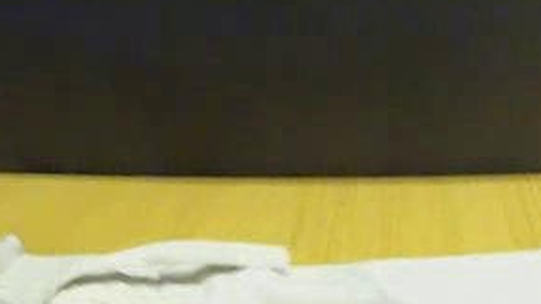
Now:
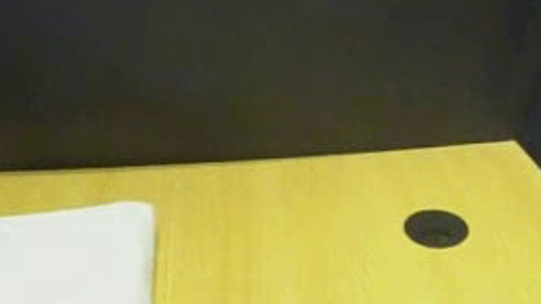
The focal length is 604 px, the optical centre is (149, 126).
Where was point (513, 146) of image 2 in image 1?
out of view
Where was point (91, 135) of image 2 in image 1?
out of view
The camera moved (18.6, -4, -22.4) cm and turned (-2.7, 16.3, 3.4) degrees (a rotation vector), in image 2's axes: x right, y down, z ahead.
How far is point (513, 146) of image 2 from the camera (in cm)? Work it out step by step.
Match in image 1: out of view, so can't triangulate
Depth by eye: about 51.9 cm
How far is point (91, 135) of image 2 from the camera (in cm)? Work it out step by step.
Match in image 1: out of view, so can't triangulate
Depth by eye: about 56.3 cm
